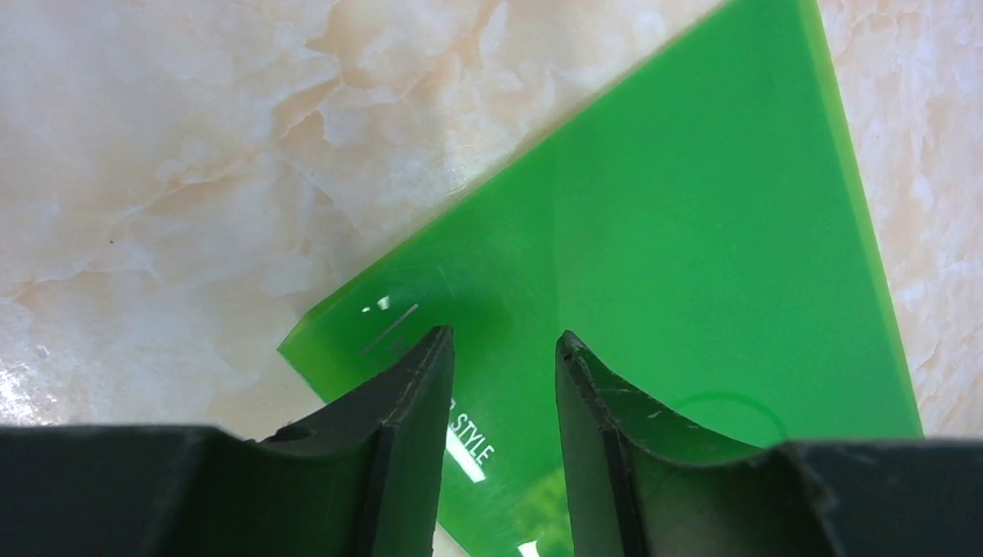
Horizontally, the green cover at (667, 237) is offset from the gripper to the right.
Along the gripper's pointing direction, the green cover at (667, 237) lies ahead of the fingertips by 60 millimeters.
